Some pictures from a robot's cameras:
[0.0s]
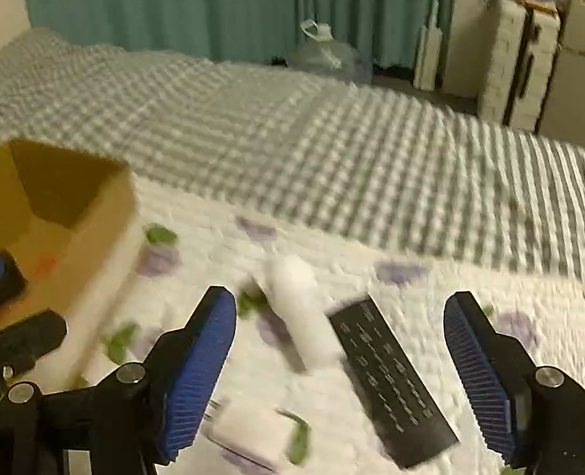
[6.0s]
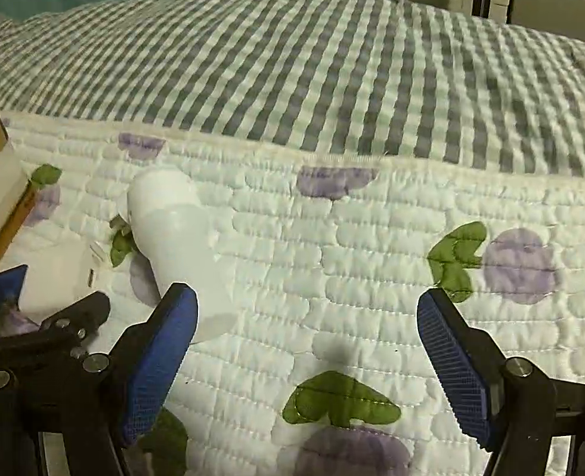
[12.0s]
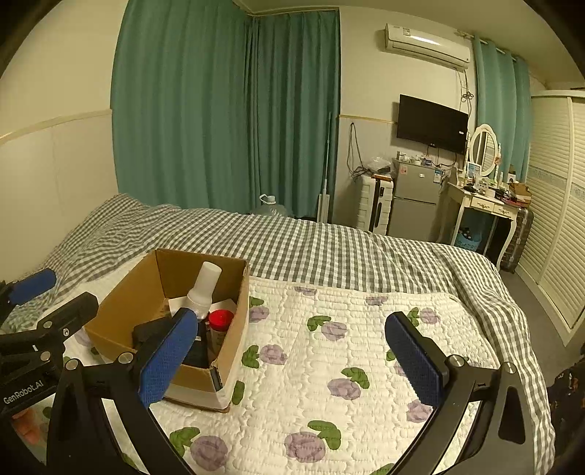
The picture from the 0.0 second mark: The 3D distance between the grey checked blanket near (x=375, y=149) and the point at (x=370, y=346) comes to 23 cm.
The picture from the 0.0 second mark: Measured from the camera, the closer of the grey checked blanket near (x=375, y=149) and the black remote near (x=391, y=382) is the black remote.
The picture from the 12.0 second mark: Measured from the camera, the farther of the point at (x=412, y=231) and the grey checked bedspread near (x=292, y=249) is the point at (x=412, y=231).
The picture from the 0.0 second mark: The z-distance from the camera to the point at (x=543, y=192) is 38 cm.
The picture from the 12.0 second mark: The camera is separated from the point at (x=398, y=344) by 9 cm.
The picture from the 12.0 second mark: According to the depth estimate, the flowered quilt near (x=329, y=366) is 30 cm from the camera.
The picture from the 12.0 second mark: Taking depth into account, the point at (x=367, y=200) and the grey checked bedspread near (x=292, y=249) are 136 cm apart.
